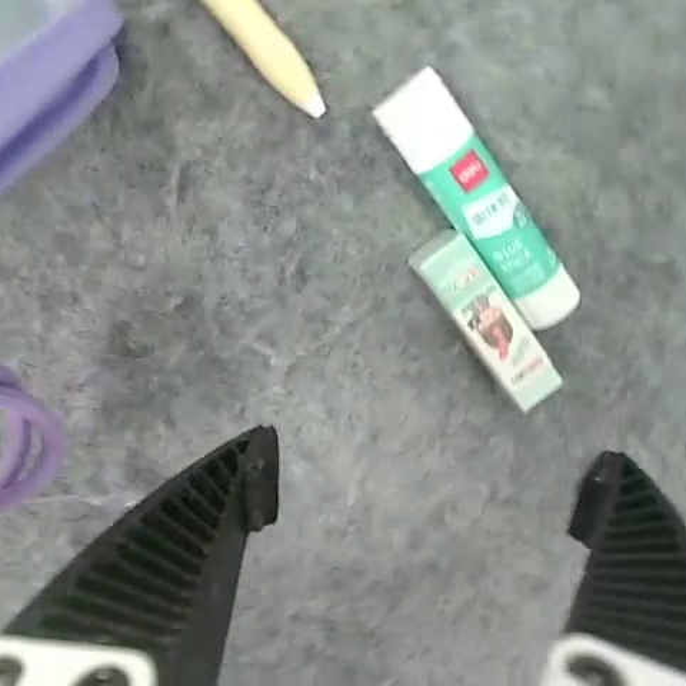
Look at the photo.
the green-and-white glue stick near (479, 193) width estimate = 1.9cm
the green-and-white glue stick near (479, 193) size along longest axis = 8.1cm
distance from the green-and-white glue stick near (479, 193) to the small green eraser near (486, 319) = 3.6cm
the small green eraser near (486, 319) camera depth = 18.9cm
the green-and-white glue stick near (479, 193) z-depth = 17.8cm
